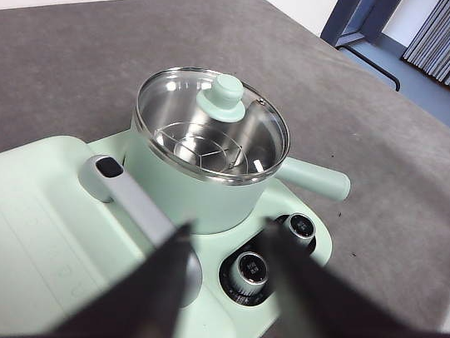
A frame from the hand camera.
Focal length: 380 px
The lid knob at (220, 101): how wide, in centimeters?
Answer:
4.1
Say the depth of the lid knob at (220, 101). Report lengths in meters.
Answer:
0.343
